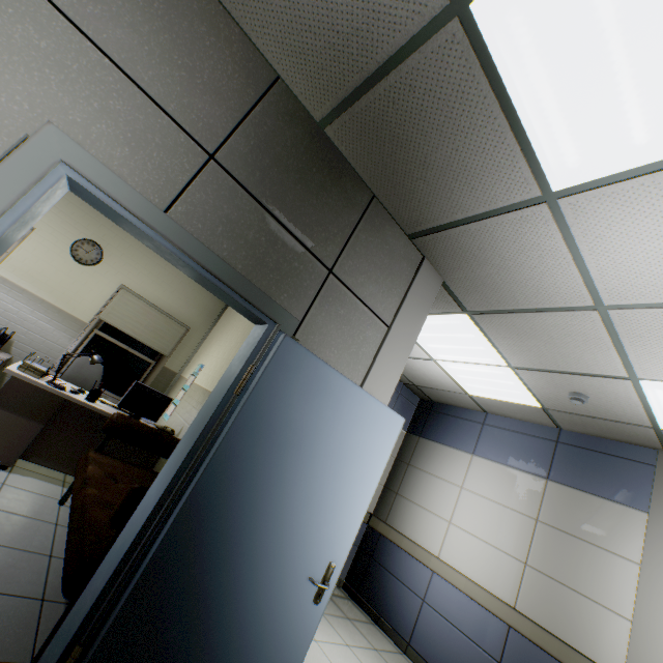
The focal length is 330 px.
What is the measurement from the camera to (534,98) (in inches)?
56.8

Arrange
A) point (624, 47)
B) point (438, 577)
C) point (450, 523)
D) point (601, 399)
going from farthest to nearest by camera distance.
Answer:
point (450, 523) > point (438, 577) > point (601, 399) > point (624, 47)

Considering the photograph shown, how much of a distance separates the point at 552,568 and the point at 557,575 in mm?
72

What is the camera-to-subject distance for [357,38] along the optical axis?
1.57m

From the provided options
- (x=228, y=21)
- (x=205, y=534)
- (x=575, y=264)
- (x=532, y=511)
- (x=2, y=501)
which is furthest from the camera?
(x=532, y=511)

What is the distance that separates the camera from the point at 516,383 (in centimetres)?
384

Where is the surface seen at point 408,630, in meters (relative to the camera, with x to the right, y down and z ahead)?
(0.99, 3.82, 4.23)

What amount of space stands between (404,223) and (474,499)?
4.04 meters

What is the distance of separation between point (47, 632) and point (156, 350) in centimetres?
456

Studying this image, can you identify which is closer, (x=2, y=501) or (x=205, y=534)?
(x=205, y=534)

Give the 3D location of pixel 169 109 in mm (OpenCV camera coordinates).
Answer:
(-786, -1077, 1606)

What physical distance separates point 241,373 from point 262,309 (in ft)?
1.23

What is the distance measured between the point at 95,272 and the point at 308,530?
565cm

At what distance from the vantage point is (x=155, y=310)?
19.6ft

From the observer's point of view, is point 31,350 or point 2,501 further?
point 31,350

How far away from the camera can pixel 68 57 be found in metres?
1.38

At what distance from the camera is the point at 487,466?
4.71 meters

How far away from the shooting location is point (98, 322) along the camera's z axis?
562 cm

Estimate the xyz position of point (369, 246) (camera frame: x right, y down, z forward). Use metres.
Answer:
(0.27, -0.61, 2.37)

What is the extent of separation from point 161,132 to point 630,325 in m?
3.10

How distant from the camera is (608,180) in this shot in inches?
62.7

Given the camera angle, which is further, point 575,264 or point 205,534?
point 575,264

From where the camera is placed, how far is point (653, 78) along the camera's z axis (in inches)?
48.0
